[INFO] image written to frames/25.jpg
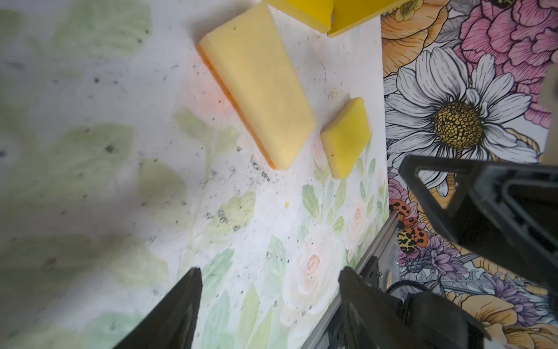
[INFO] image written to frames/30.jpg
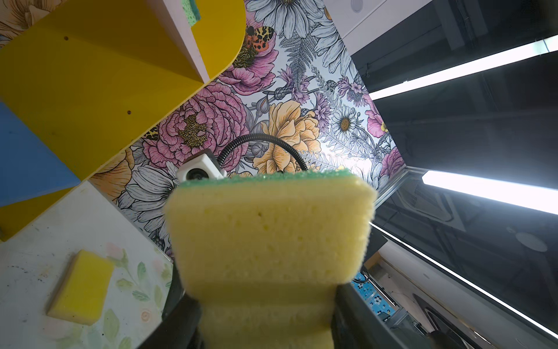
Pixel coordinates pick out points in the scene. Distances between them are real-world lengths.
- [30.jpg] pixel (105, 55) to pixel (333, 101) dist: 69 cm
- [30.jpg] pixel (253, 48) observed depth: 68 cm
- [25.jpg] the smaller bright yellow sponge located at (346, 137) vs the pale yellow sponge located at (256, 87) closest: the pale yellow sponge
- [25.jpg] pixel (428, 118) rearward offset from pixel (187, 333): 40 cm
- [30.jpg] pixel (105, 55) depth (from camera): 31 cm
